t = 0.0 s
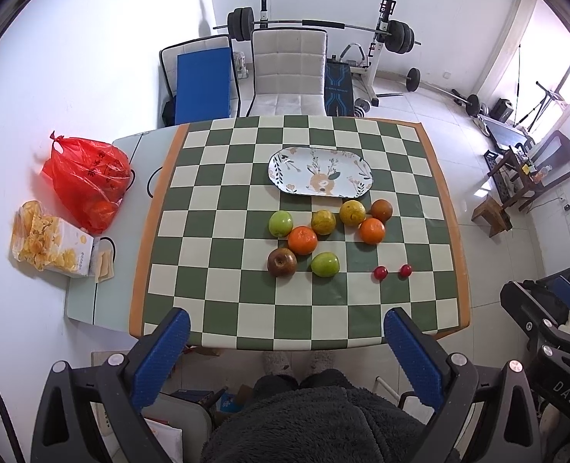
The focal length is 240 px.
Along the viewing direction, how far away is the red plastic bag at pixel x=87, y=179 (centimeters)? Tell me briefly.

Close to 45.7 centimeters.

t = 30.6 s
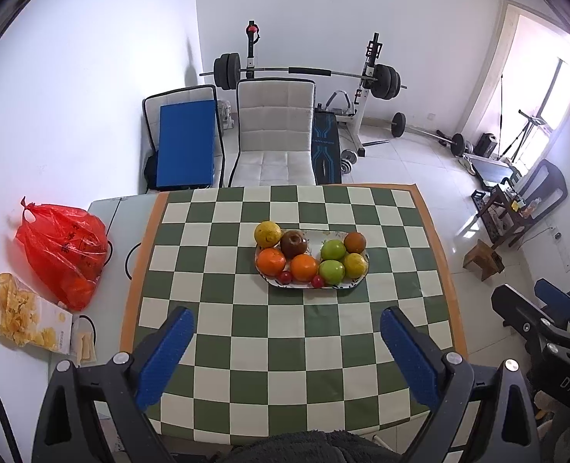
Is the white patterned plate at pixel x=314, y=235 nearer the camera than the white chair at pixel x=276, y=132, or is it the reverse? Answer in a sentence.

The white patterned plate is nearer.

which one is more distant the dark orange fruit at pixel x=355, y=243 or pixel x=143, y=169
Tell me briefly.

Farther: pixel x=143, y=169

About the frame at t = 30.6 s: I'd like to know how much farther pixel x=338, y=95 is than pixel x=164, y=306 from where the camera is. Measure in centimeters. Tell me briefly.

Just about 147.1 centimeters.

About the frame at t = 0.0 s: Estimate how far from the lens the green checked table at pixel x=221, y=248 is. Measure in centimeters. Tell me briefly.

Maybe 53.7 centimeters.

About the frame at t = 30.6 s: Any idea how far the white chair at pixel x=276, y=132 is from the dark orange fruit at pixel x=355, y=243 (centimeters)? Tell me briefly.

Somewhere around 88.9 centimeters.

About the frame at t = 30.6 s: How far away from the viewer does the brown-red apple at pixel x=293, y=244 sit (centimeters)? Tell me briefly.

Looks like 52.4 centimeters.

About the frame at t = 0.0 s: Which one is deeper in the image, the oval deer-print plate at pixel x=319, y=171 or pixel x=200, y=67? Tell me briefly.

Looks like pixel x=200, y=67.

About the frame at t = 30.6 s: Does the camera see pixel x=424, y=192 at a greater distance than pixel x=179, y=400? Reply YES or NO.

YES

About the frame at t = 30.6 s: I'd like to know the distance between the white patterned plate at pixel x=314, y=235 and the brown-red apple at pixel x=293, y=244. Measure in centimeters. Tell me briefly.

Somewhere around 8.8 centimeters.

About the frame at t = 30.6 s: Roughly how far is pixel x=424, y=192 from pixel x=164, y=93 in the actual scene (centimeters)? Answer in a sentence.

I'd say 201.9 centimeters.

